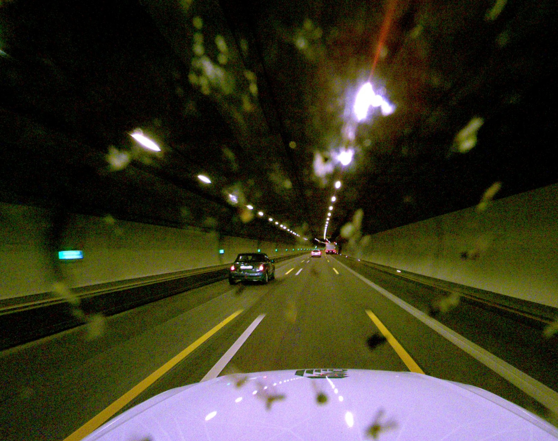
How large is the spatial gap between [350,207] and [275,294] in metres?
19.0

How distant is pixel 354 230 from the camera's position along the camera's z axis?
152 feet

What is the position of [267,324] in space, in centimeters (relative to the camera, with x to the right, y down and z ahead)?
(-22, 208, 643)

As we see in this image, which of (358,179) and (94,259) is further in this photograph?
(358,179)

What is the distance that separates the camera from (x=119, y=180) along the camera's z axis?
50.0 feet

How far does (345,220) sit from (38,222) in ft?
108

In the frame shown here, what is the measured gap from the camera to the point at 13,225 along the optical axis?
37.7ft

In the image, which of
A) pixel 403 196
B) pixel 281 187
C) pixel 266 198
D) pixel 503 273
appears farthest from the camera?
pixel 266 198

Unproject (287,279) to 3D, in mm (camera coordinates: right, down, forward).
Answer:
(489, 2966, 16245)

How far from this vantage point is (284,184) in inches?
743

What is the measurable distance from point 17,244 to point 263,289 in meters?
8.18

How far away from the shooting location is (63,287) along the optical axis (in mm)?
13047

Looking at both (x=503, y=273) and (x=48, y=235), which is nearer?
(x=503, y=273)

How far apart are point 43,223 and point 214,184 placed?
753cm

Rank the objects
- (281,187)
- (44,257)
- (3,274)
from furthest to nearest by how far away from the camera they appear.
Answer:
(281,187), (44,257), (3,274)

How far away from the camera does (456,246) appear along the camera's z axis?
1282 cm

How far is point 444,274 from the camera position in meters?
13.5

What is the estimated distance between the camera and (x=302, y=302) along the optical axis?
9.00 meters

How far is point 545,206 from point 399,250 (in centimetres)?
1509

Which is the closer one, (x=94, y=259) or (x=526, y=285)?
(x=526, y=285)

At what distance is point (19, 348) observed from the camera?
5.58 m

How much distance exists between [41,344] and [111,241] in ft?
37.5

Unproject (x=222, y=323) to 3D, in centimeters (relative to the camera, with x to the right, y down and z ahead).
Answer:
(-114, 212, 670)
